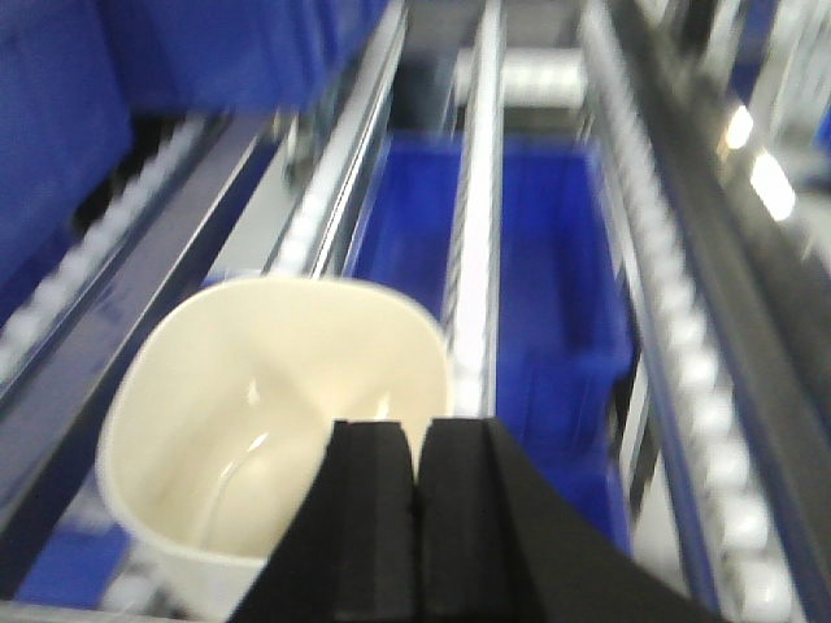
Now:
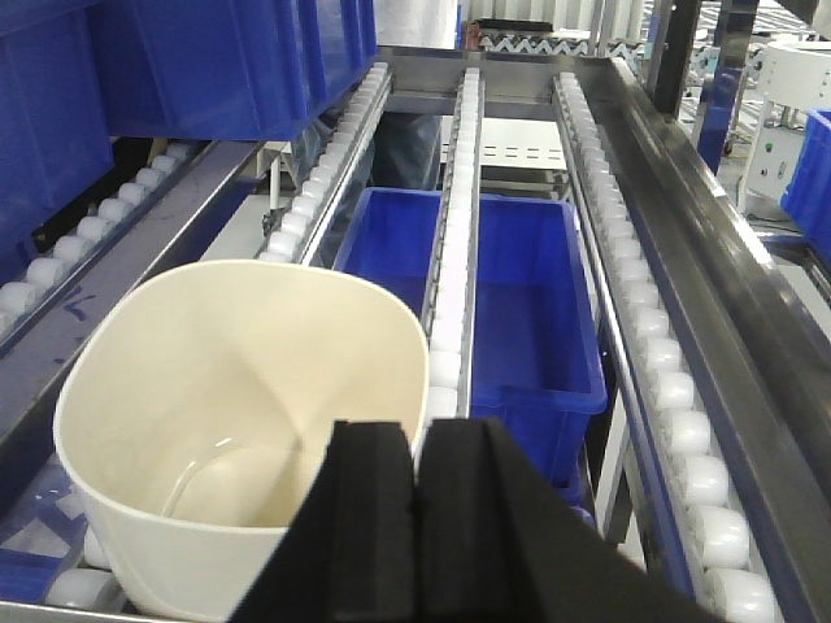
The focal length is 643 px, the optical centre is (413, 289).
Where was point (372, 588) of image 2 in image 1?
on the gripper
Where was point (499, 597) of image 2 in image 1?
on the gripper
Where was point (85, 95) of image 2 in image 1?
[96, 75]
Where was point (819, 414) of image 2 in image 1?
out of view
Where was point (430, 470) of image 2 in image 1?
on the gripper
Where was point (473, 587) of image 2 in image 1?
on the gripper
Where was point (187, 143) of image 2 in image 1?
[201, 114]
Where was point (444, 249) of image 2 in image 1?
[464, 221]
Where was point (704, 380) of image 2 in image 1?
[726, 354]
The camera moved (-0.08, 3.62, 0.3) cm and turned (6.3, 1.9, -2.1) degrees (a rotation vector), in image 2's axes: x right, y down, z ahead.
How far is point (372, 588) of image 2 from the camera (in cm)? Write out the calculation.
Same point in image 1: it moves with the camera, so can't triangulate
Depth by eye ~ 7.4 cm
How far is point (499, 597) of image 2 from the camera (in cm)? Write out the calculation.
Same point in image 1: it moves with the camera, so can't triangulate
Depth by eye ~ 7.5 cm
